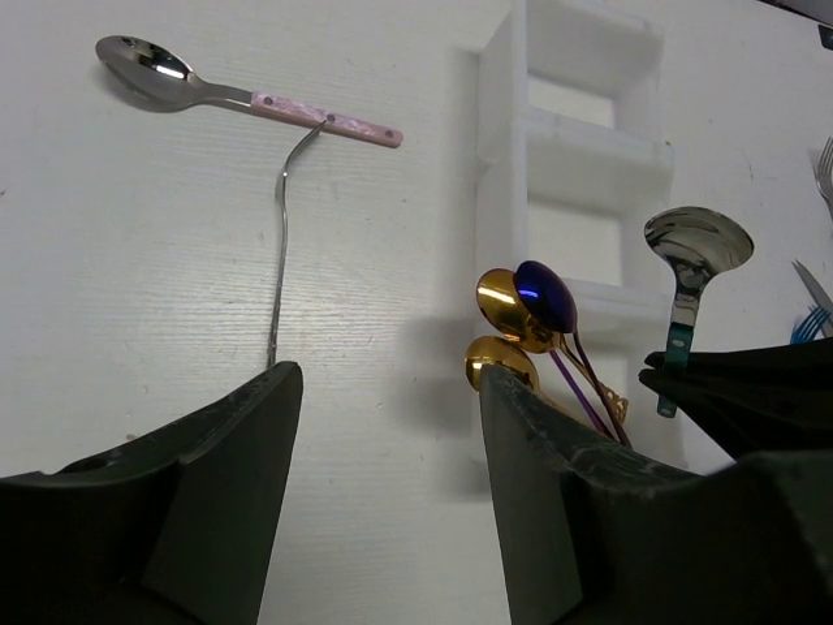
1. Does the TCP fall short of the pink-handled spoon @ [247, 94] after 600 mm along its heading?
No.
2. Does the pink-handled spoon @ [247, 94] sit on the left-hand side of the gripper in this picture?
Yes.
